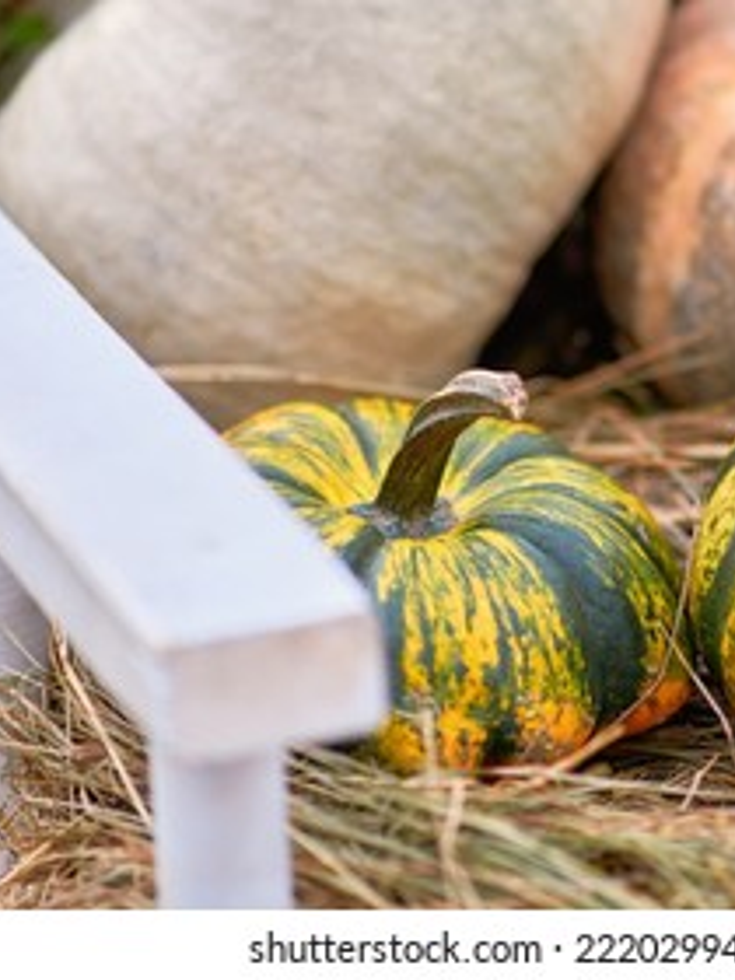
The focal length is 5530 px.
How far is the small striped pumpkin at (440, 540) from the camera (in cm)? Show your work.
Edges: (384, 396), (554, 760)
True size ~ 10.6 cm
Size in the image = sqrt((554 - 384)**2 + (760 - 396)**2) = 402 px
Distance from the camera = focal length * true size / size in the image = 5530 * 10.6 / 402 = 145.8 cm
